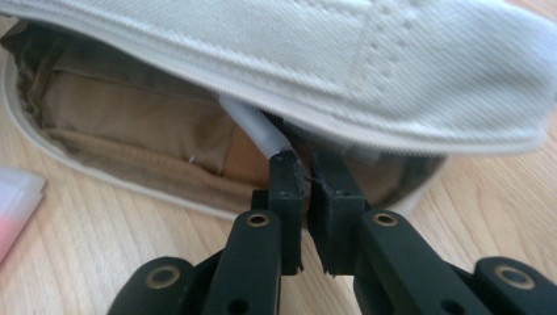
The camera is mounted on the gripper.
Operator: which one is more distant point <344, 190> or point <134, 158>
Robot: point <134, 158>
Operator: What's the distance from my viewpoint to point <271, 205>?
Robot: roughly 3.0 inches
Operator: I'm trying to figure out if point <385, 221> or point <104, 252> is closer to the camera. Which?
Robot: point <385, 221>
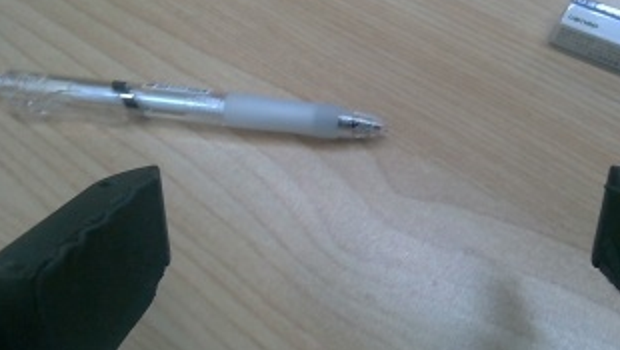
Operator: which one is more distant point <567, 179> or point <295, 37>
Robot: point <295, 37>
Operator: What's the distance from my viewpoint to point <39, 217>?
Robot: roughly 5.8 inches
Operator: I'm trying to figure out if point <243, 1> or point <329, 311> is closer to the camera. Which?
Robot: point <329, 311>
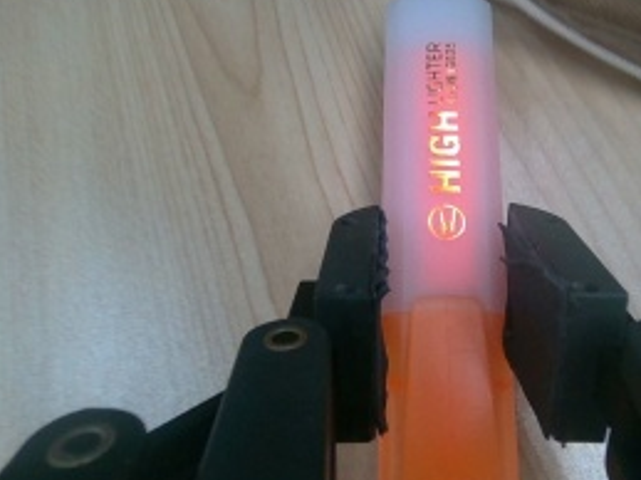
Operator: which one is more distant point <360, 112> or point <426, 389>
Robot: point <360, 112>
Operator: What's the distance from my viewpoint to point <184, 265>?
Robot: roughly 5.2 inches
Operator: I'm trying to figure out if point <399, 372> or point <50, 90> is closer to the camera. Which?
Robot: point <399, 372>
